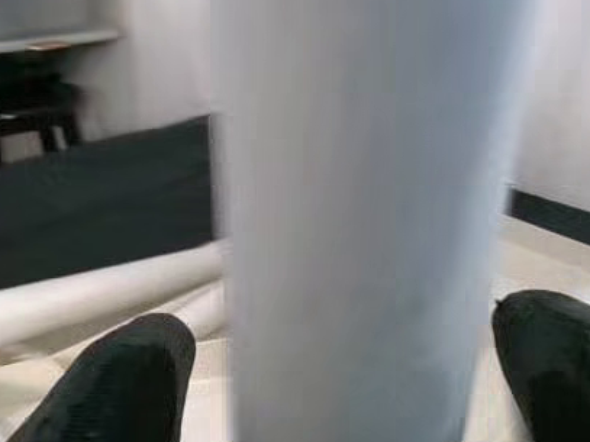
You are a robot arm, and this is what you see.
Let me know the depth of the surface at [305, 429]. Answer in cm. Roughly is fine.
7 cm.

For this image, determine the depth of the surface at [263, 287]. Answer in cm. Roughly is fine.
7 cm.

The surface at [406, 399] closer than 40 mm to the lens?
No.

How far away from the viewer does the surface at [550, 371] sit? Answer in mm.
78 mm.

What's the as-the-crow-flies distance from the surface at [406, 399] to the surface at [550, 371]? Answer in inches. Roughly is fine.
1 in.

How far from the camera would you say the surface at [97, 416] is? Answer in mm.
67 mm.

